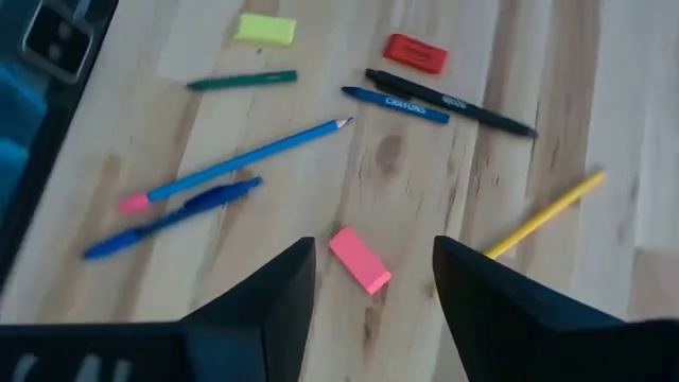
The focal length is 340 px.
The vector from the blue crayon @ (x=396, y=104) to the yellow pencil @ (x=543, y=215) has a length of 6 inches.
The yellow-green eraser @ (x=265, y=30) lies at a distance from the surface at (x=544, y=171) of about 10 inches.
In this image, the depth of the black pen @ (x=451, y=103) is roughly 11 inches.
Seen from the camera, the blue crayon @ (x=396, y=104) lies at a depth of 11 inches.
